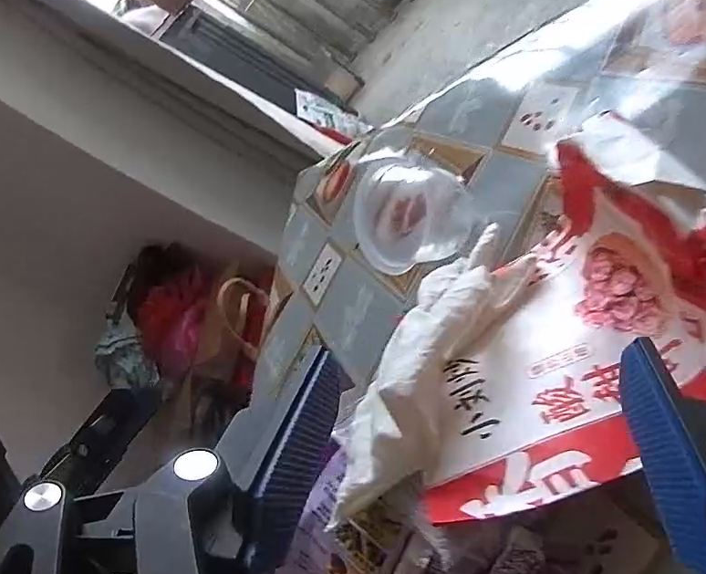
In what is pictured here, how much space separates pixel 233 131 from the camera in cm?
150.2

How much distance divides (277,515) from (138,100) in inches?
59.62

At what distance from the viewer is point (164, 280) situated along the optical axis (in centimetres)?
147.5

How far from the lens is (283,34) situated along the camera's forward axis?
256.0 centimetres

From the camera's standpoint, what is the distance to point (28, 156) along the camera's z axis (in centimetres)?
124.3

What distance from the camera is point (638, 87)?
30.5 centimetres

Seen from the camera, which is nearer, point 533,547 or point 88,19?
point 533,547

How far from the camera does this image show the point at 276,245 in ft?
4.972

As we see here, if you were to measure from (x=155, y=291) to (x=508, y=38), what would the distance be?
1201 mm

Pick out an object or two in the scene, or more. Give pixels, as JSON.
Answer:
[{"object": "red snack bag", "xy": [627, 308]}]

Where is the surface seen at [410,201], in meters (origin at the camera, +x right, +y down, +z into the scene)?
(0.051, -0.076, 0.494)

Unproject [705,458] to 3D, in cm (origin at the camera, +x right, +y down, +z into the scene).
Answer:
(5.4, 3.0, 7.4)

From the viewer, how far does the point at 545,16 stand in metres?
1.319

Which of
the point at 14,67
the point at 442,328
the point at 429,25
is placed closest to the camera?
the point at 442,328

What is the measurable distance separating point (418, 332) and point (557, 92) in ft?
0.727

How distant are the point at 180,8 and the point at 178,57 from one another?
617mm

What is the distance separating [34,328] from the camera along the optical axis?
1.490 m

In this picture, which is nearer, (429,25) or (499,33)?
(499,33)
